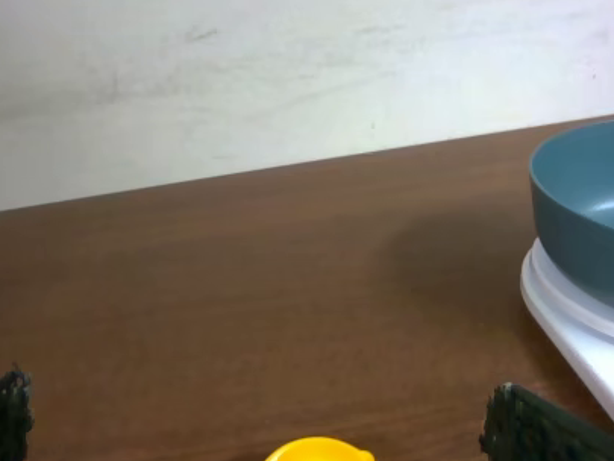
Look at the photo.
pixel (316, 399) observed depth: 30.5 cm
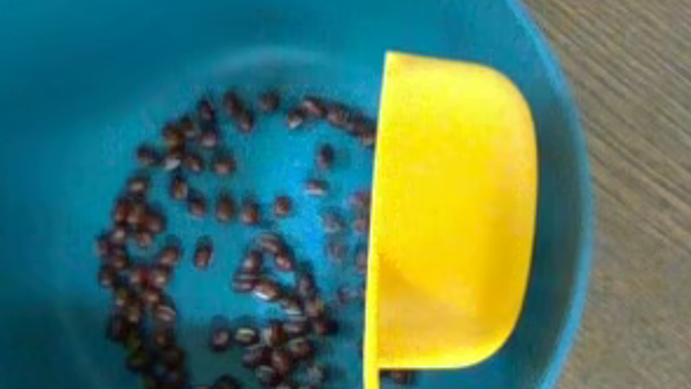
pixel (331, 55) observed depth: 23.6 cm
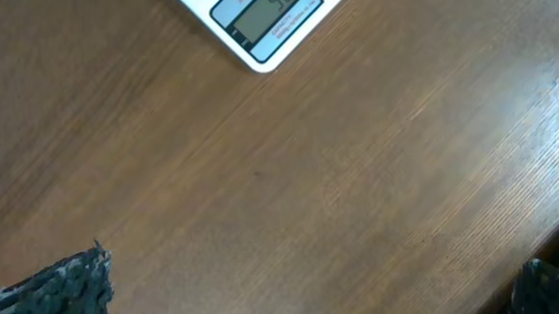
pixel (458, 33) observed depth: 33.0 cm
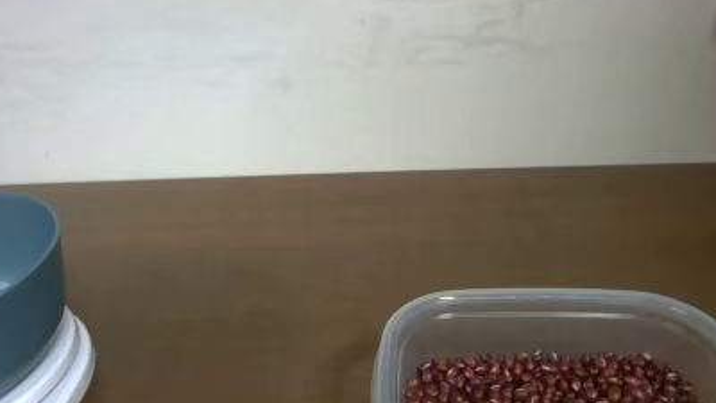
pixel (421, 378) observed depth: 28.3 cm
